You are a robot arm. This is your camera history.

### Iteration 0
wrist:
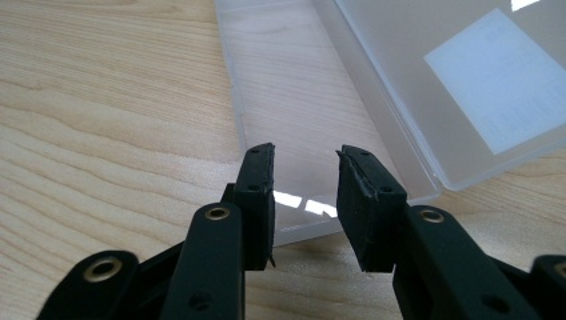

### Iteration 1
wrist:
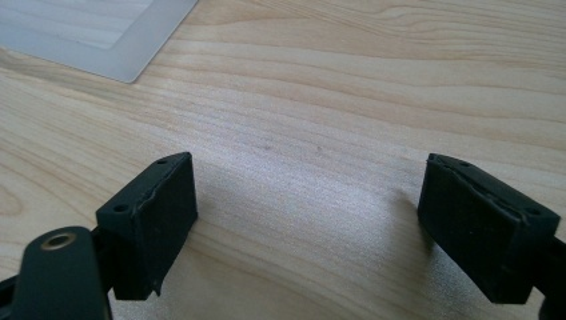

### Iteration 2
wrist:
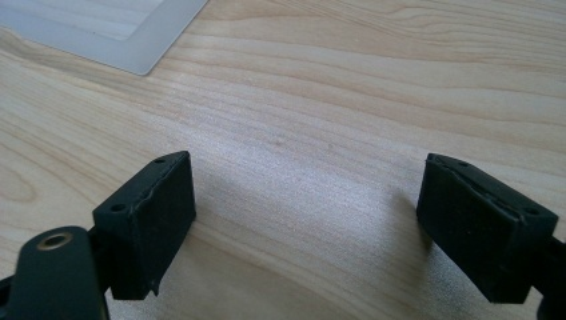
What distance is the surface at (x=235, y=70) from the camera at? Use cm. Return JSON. {"value_cm": 13.2}
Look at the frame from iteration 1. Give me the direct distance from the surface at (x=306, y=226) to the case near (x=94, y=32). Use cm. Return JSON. {"value_cm": 14.1}
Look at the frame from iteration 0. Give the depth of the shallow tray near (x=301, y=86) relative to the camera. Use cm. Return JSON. {"value_cm": 16.5}
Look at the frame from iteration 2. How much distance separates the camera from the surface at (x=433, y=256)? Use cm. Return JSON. {"value_cm": 9.5}
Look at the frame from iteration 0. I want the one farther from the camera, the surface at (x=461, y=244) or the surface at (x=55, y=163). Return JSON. {"value": "surface at (x=55, y=163)"}
